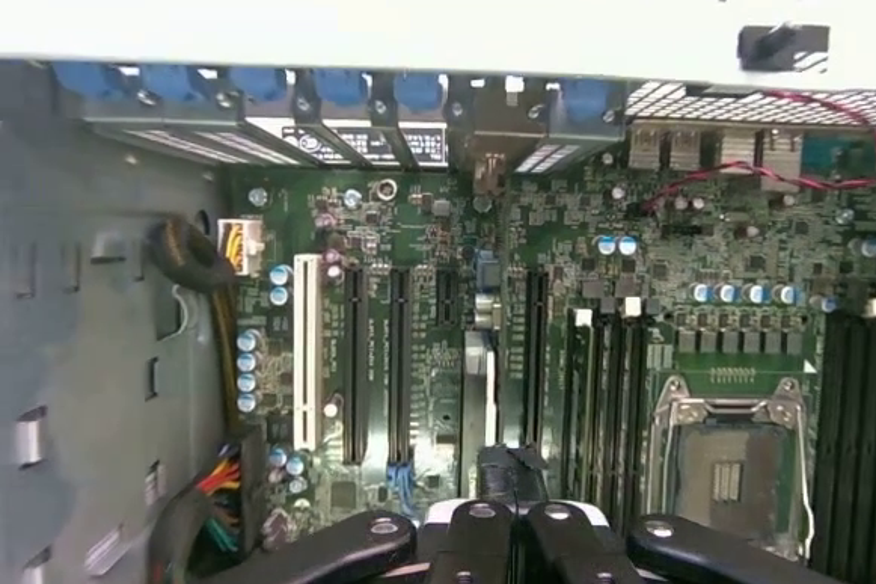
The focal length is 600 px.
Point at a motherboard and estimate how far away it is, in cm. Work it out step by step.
Location: (600, 314)
Endpoints: (238, 327), (823, 345)
Span in pixels = sqrt((823 - 238)^2 + (345 - 327)^2) = 585 px
Real span ≈ 27.3 cm
Depth = focal length * real span / span in pixels = 600 * 27.3 / 585 = 28.0 cm
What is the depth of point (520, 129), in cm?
15.9
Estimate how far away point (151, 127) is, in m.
0.162
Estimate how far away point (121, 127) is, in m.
0.162
